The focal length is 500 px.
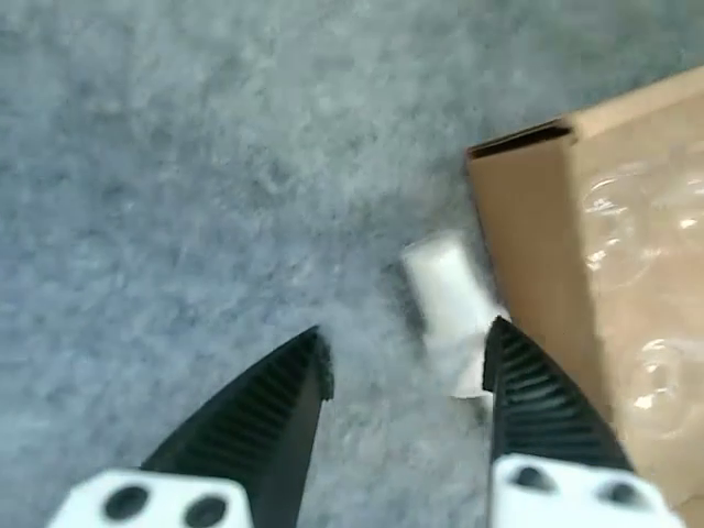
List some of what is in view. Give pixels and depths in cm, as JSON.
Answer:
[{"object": "grey carpet", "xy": [164, 165], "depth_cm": 11.2}, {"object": "cardboard box", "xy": [526, 221], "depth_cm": 11.6}]

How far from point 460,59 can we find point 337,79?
1.39 inches

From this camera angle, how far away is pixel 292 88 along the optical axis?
12.0 cm

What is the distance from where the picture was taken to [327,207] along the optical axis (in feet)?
0.41

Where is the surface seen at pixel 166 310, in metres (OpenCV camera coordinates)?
(-0.042, 0.011, 0.114)

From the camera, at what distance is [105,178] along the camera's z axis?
108mm

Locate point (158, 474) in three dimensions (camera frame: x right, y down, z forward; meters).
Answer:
(-0.030, 0.033, 0.078)

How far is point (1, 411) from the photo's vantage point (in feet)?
0.34

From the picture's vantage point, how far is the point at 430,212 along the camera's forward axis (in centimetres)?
13.4

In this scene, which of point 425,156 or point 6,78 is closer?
point 6,78

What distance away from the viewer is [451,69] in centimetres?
13.3

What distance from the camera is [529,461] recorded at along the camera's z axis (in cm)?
8.1

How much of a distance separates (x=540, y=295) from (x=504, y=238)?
0.055 feet

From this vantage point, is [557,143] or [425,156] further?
[425,156]

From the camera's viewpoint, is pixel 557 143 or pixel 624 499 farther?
pixel 557 143

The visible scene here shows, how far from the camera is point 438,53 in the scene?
13.1 centimetres

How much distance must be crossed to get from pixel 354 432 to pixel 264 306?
0.04 metres

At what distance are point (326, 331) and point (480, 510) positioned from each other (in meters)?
0.07
